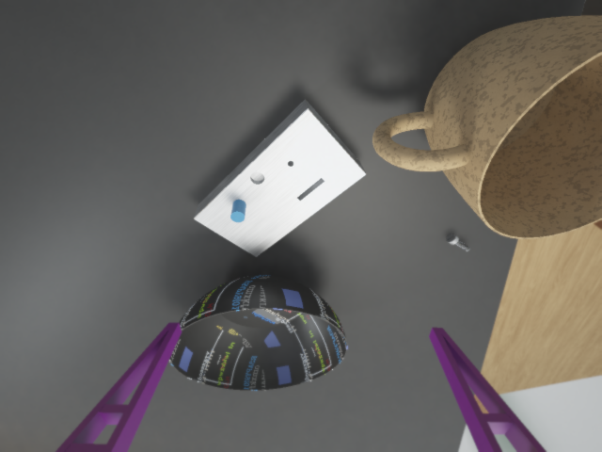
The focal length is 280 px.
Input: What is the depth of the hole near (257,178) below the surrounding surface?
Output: 4 mm
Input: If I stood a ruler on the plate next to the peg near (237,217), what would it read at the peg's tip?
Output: 14 mm
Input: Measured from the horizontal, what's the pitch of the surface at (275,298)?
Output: 81°
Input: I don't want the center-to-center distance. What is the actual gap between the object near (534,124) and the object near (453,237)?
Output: 77 mm
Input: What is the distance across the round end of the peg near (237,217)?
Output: 10 mm
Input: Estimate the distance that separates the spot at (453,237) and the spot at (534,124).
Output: 107 mm
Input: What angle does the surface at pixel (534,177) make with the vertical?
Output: 5°
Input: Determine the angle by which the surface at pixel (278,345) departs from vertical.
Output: 40°
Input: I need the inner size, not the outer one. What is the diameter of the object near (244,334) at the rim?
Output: 161 mm
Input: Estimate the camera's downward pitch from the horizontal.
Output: 49°
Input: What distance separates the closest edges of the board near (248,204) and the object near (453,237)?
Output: 125 mm
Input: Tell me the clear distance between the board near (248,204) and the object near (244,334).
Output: 19 mm
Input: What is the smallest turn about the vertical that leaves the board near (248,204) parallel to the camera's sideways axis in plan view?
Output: 43°
